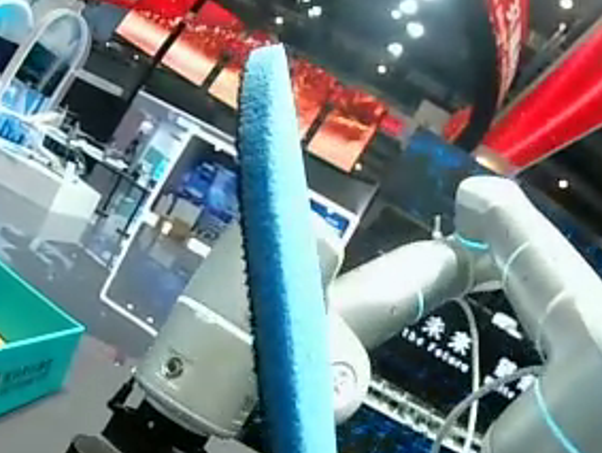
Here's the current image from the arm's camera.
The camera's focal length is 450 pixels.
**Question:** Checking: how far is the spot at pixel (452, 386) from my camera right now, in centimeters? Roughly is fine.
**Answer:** 226 cm

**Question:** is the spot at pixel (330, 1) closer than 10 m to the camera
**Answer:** Yes

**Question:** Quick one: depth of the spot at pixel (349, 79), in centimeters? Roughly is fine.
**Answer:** 647 cm

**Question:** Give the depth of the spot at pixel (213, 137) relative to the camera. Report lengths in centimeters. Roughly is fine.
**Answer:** 621 cm

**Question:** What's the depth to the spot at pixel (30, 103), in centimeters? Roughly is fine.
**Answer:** 499 cm

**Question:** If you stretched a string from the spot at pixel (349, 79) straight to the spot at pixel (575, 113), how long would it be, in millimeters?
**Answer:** 3315 mm

